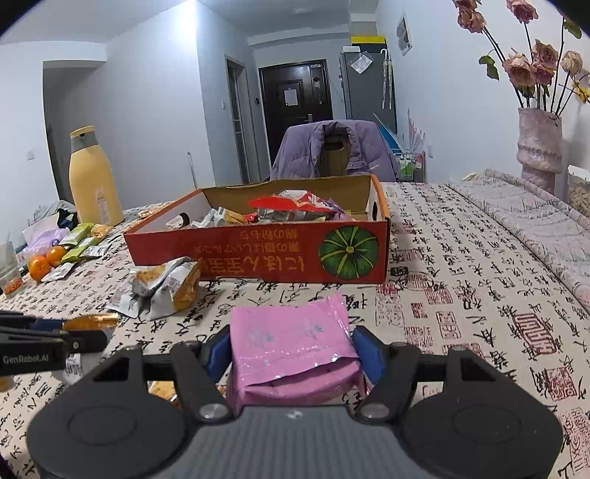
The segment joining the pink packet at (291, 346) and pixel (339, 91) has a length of 16.0 feet.
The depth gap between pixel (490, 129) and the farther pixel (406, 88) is 3.6 feet.
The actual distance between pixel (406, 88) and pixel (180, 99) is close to 7.4 feet.
